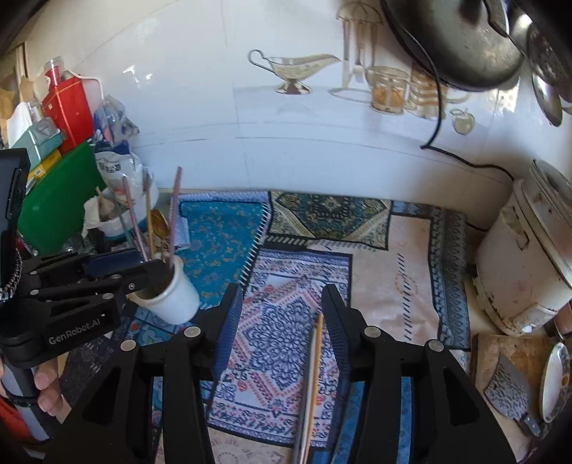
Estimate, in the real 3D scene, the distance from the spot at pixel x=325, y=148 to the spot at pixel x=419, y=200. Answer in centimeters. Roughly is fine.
Around 21 cm, point to point.
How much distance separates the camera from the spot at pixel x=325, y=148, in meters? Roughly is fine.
Its depth is about 0.34 m.
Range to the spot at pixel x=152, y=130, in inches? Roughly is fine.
It's about 15 in away.
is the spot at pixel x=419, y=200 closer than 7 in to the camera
No
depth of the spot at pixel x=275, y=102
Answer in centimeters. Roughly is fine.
Maybe 30 cm.
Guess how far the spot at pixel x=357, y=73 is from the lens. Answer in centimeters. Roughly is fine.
The camera is 24 cm from the spot at pixel x=357, y=73.
